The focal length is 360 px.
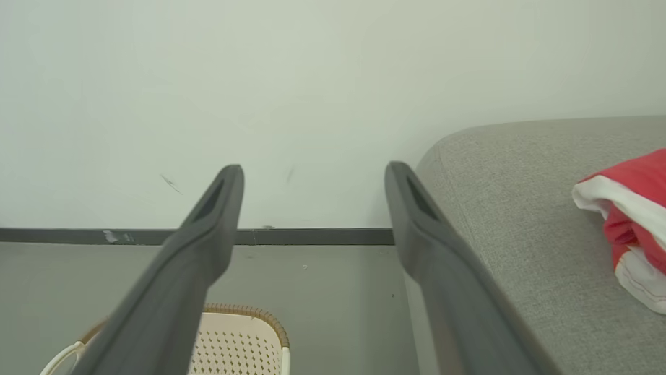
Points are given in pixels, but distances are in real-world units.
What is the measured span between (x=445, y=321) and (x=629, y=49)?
64.5 cm

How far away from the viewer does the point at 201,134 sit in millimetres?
650

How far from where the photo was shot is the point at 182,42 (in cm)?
54.6

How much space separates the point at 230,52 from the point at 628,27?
0.576m

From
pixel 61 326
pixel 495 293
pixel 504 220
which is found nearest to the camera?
pixel 495 293

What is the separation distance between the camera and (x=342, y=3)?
50.5 centimetres

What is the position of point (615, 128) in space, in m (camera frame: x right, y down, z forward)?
(0.318, -0.068, 0.426)

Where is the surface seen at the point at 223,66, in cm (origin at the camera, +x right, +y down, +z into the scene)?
(-18.0, -20.1, 56.9)

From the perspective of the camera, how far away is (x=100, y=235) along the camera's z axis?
0.824 meters

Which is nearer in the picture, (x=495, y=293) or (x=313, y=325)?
(x=495, y=293)

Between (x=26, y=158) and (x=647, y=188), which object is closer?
(x=647, y=188)

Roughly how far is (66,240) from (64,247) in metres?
0.016

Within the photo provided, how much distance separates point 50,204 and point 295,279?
60.8cm

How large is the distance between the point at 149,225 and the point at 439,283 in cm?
85.6

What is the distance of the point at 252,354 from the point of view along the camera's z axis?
1.764ft

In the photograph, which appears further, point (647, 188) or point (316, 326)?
point (316, 326)

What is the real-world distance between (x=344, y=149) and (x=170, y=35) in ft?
1.161

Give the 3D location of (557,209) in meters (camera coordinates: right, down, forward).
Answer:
(0.191, 0.018, 0.326)

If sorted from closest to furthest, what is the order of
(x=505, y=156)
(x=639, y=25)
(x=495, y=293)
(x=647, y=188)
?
(x=495, y=293) < (x=647, y=188) < (x=505, y=156) < (x=639, y=25)

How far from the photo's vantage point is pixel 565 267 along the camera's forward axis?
28.2 centimetres

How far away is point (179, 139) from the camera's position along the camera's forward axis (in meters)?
0.659

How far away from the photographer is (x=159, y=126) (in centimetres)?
64.2

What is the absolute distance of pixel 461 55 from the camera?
0.543m
